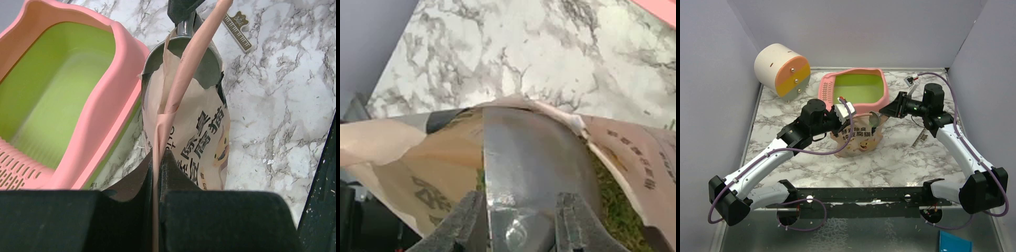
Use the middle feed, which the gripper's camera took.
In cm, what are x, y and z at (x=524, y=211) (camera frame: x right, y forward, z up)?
(0.5, 15.6, -2.6)

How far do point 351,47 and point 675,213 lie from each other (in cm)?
71.5

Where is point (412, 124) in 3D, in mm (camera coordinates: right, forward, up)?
(-37, 207, 0)

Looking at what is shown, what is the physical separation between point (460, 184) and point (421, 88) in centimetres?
51.4

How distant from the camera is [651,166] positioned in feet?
0.651

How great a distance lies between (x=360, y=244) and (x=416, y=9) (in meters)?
0.356

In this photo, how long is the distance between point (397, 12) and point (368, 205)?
0.332 metres

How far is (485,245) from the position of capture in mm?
140

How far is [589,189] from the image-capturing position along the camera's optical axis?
172mm

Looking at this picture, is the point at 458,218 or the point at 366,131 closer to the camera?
the point at 458,218

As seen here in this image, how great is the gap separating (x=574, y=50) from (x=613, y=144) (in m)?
0.319

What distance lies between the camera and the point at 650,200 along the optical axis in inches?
7.10

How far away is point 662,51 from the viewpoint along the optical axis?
42.3cm

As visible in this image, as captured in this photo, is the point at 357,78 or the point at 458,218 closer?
the point at 458,218

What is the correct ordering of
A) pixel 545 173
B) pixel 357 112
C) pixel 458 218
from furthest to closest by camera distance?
pixel 357 112 → pixel 545 173 → pixel 458 218

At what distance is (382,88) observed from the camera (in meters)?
0.799

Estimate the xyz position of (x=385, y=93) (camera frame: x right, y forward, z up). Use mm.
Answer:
(-183, 790, 49)

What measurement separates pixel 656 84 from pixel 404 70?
438 millimetres

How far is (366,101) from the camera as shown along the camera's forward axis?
854 millimetres

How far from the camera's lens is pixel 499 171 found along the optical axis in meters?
0.168

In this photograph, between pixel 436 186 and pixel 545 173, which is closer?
pixel 545 173

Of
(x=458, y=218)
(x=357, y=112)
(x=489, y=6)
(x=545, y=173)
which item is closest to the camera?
(x=458, y=218)

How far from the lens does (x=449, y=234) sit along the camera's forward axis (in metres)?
0.108
